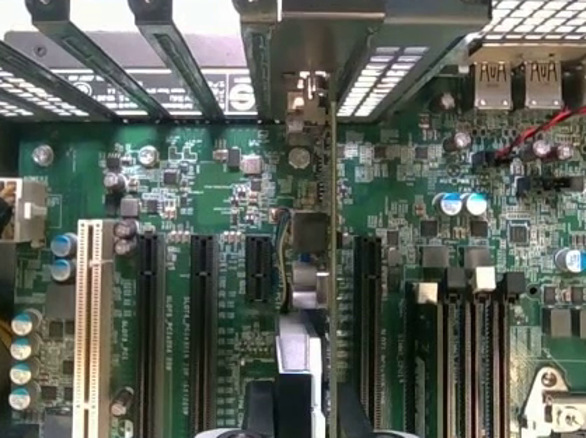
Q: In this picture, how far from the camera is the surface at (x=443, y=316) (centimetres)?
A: 20.5 centimetres.
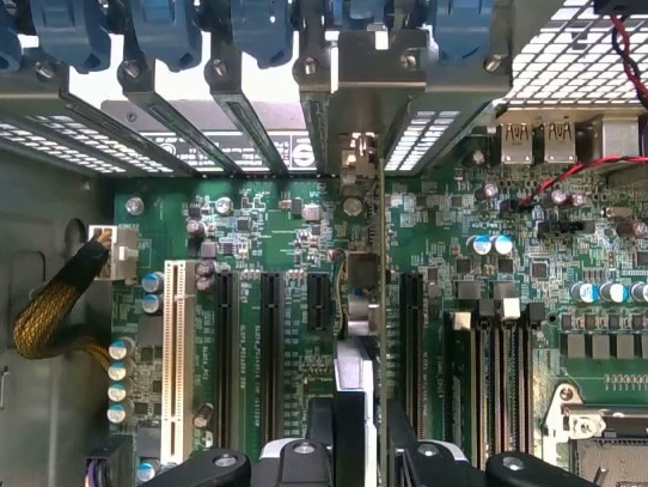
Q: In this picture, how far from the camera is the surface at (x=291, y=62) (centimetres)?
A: 10.4 centimetres.
